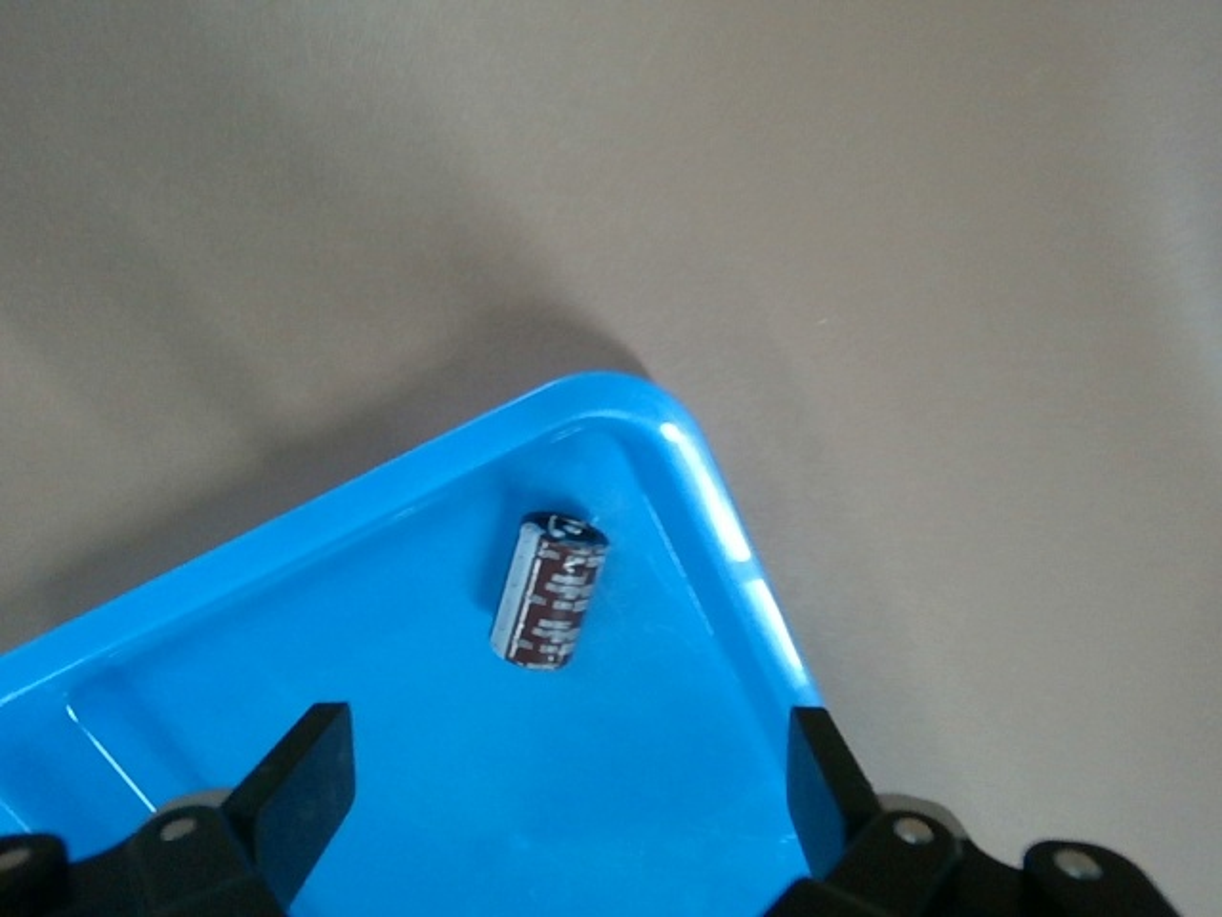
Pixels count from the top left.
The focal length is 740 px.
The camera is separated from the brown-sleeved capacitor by 23 cm.
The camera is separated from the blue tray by 26 cm.
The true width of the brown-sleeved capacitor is 3 cm.
